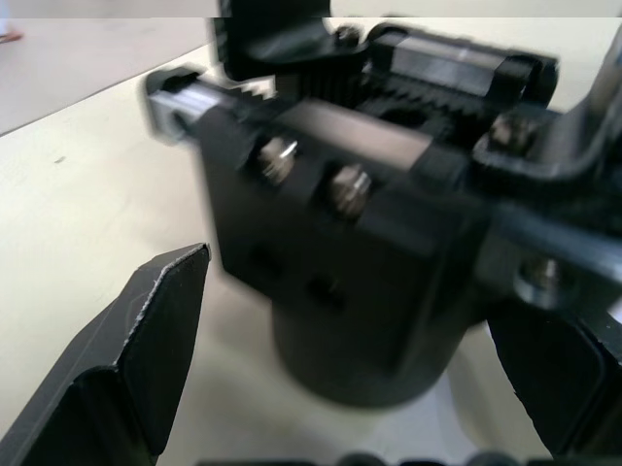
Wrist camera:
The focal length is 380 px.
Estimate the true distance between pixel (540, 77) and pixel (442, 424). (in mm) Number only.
74
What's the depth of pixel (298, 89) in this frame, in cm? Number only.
7.6
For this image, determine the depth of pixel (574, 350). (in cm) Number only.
6.4
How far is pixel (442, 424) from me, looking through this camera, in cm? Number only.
8.4
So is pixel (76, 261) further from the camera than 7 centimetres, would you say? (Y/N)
Y
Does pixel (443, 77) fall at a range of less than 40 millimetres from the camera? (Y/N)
N
